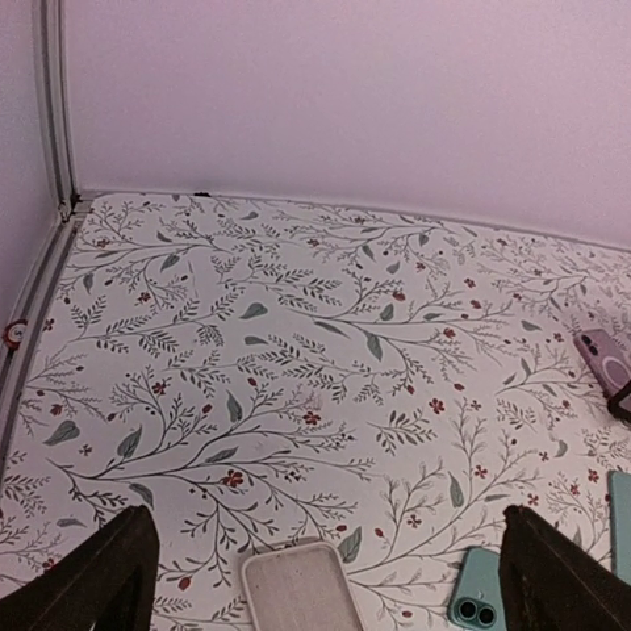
Along the line the hand is pointing, how far ahead of the fingertips does the teal phone near <475, 607> lie in centimeters? A rough figure will do.
9 cm.
From the wrist camera's point of view, how high or low is the teal phone near <475, 607> relative to the gripper's aim in centimeters? A rough figure will do.
25 cm down.
Quick one: lateral offset from the jaws to the teal phone near <475, 607> in centimeters? A rough figure will do.
12 cm right.
